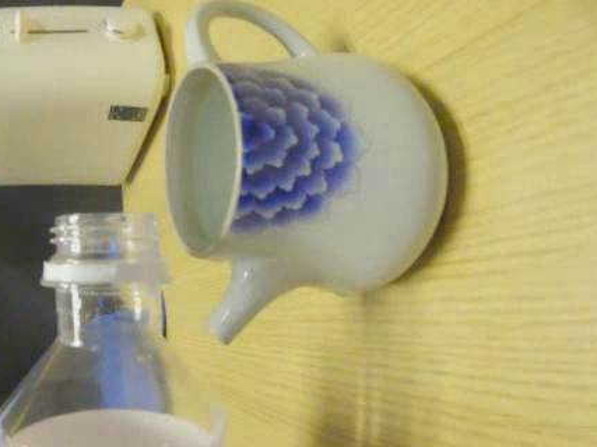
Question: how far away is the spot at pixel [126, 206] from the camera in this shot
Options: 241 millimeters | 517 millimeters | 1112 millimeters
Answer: 517 millimeters

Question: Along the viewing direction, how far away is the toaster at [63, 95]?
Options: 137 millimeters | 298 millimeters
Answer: 298 millimeters

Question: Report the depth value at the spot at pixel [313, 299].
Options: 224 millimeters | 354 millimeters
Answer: 224 millimeters

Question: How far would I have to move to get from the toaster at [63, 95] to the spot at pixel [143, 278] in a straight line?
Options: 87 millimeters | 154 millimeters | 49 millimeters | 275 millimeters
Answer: 275 millimeters

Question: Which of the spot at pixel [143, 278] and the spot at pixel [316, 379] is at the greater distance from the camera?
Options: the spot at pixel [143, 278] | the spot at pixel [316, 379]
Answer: the spot at pixel [316, 379]

